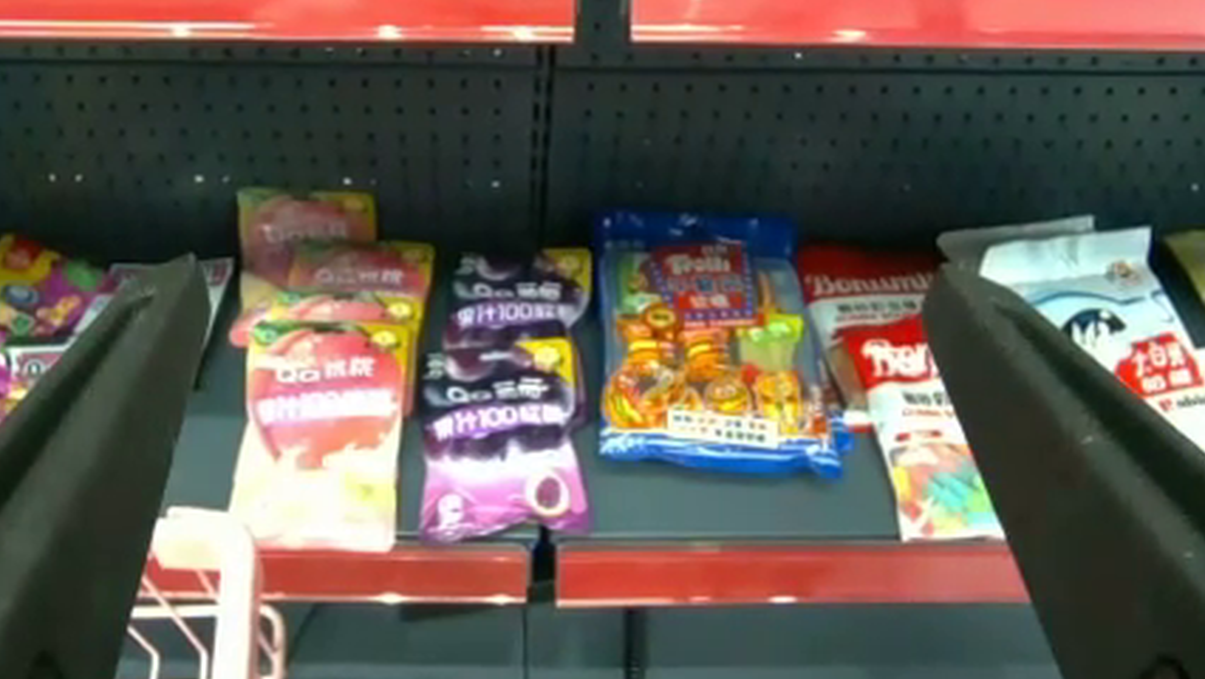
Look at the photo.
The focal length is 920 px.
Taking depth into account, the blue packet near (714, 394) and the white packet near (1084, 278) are 31.2 cm apart.
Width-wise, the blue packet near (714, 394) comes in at 15.3 cm.
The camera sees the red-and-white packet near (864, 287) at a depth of 73.1 cm.
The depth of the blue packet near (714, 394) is 63.6 cm.
